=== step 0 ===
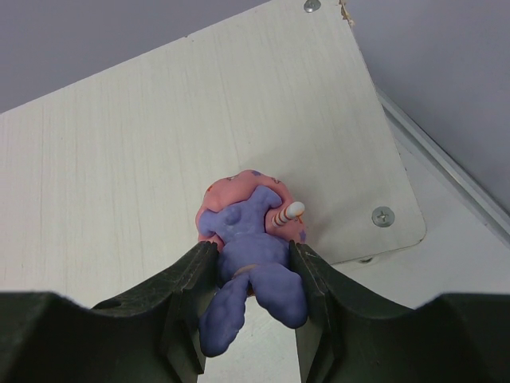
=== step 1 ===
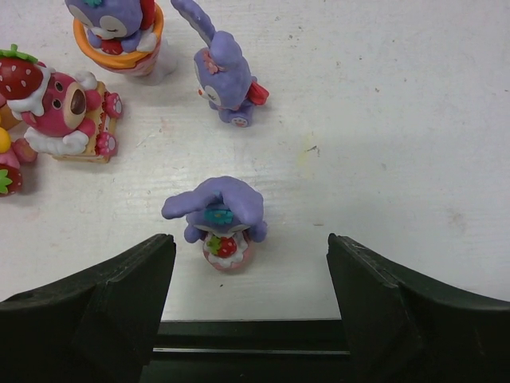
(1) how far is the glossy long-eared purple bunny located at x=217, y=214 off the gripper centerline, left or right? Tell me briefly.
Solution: About 1.3 centimetres to the left.
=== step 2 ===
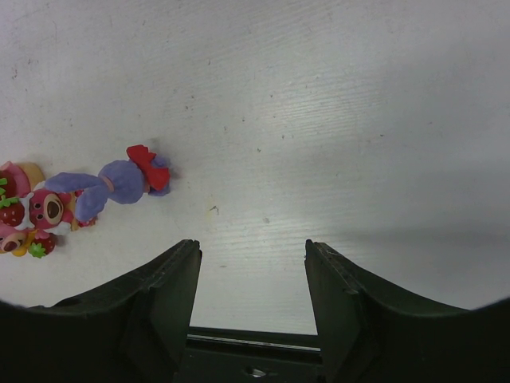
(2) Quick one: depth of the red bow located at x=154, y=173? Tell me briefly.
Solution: About 24.8 centimetres.
